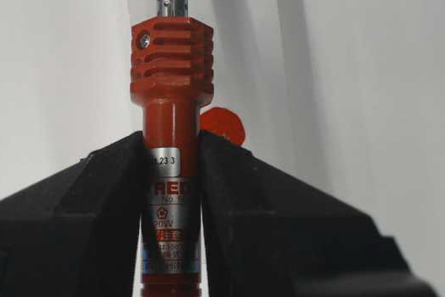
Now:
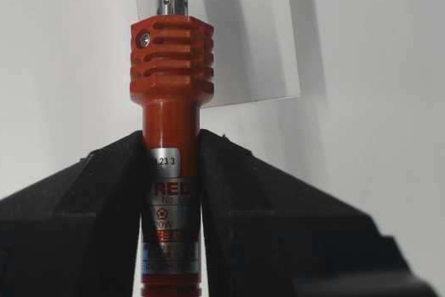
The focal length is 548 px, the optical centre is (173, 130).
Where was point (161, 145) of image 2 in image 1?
moved
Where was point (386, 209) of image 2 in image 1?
out of view
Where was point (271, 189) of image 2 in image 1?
on the gripper
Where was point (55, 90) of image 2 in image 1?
hidden
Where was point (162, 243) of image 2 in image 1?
moved
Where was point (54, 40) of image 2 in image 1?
hidden
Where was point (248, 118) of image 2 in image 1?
hidden
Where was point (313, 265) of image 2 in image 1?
on the gripper
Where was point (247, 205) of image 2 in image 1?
on the gripper
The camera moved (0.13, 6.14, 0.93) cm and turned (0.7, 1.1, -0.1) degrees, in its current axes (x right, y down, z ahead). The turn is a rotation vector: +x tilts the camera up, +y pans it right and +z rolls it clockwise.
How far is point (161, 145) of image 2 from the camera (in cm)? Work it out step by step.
Same point in image 1: it moved, so can't triangulate
Depth ~ 14.9 cm
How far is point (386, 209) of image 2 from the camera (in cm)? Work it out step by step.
Same point in image 1: out of view, so can't triangulate
Depth ~ 21.7 cm
